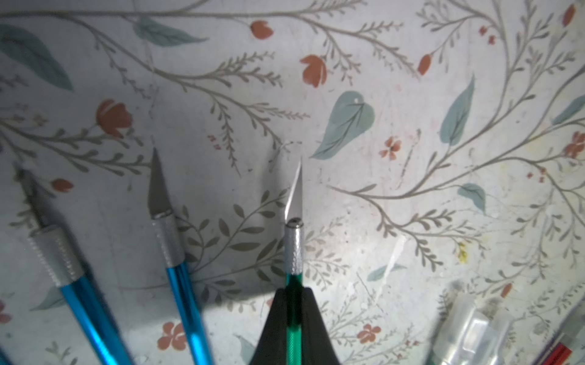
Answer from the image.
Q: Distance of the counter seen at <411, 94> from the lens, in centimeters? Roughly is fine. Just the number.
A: 9
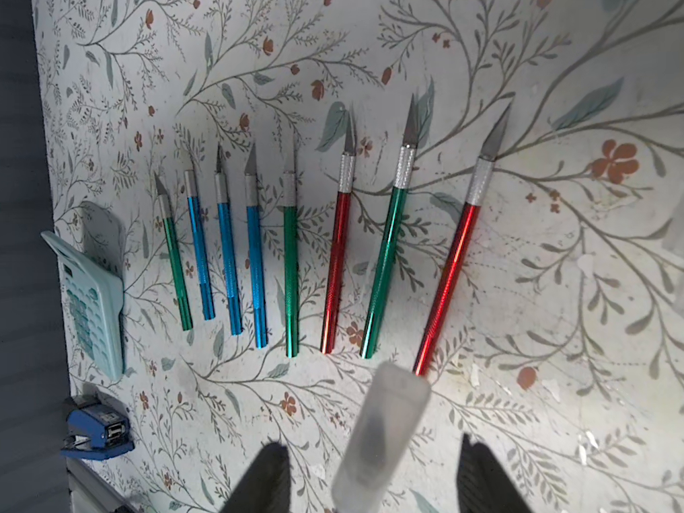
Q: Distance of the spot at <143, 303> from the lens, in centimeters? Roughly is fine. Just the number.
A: 47
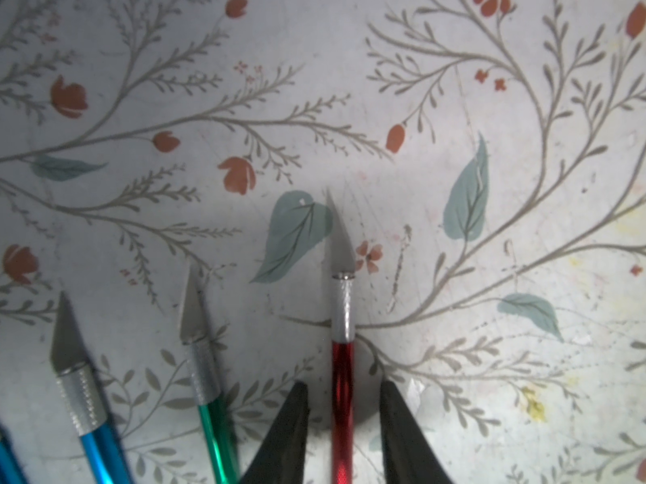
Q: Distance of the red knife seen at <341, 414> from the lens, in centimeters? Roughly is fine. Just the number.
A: 9
